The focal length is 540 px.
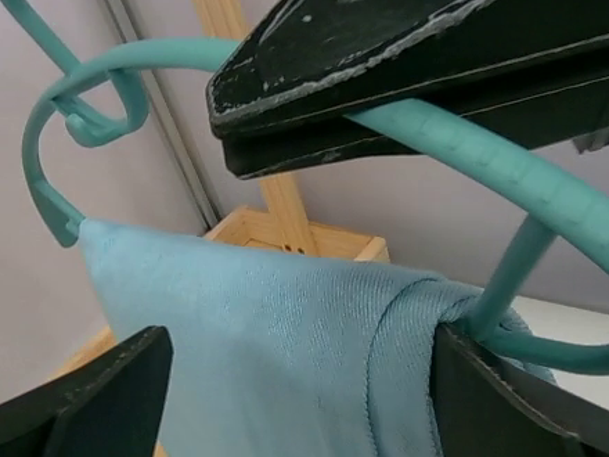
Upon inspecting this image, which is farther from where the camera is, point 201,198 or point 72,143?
point 201,198

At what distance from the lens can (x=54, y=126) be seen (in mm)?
642

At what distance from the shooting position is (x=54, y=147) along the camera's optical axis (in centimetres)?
64.6

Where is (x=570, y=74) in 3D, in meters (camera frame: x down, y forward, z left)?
(-0.030, 0.109, -0.052)

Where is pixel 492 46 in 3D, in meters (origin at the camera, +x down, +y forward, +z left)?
(-0.031, 0.096, -0.032)

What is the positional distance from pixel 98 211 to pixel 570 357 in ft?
2.213

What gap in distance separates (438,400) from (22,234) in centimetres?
61.4

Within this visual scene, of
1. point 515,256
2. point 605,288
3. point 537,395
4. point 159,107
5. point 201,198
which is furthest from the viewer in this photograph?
point 201,198

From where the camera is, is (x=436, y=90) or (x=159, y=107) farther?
(x=159, y=107)

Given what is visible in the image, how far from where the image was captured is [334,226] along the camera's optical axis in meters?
0.668

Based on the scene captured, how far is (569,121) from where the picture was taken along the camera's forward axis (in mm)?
119

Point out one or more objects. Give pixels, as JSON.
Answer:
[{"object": "draped trousers", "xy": [285, 407]}, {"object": "hanger bar", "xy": [562, 200]}]

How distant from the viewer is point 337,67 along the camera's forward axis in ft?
0.328

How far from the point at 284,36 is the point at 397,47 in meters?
0.024

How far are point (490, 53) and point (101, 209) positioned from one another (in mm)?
682

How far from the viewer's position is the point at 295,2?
11.2 cm

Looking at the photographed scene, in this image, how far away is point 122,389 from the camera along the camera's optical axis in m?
0.109

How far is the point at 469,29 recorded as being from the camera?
9.3 cm
